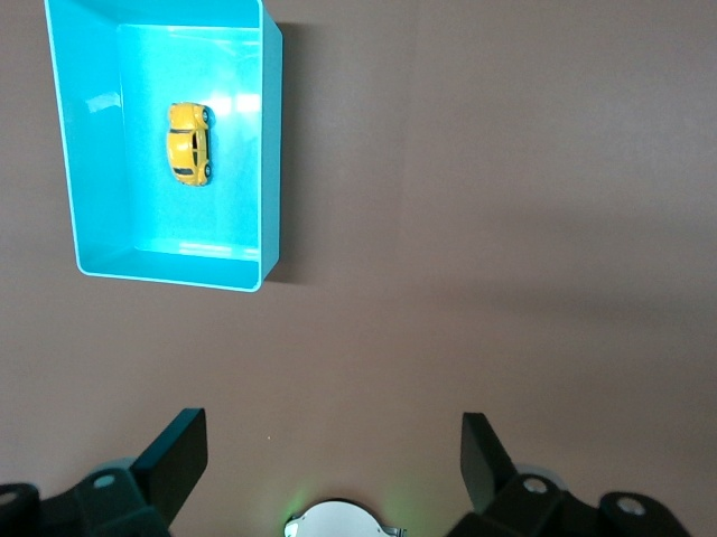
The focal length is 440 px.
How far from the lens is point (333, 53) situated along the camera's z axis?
532 millimetres

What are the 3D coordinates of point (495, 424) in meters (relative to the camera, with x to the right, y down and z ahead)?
(0.198, 0.225, 0.641)

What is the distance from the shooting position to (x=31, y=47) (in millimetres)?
573

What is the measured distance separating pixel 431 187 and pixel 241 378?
15.97 inches

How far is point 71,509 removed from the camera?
100 millimetres

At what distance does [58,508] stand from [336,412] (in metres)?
0.59

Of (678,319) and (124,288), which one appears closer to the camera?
(678,319)

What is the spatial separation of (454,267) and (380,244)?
105mm

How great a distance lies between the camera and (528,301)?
586 mm

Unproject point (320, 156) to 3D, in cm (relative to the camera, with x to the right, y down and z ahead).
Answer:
(-5.4, -15.3, 56.7)

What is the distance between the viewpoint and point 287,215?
1.950ft

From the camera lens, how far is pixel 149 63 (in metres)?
0.56

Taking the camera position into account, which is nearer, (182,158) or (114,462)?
(182,158)

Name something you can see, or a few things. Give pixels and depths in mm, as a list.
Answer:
- bin [269, 145]: 511 mm

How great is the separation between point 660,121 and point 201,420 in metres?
0.59

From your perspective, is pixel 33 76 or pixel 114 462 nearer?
pixel 33 76

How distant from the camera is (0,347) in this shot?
0.71 meters

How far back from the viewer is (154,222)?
2.032 feet
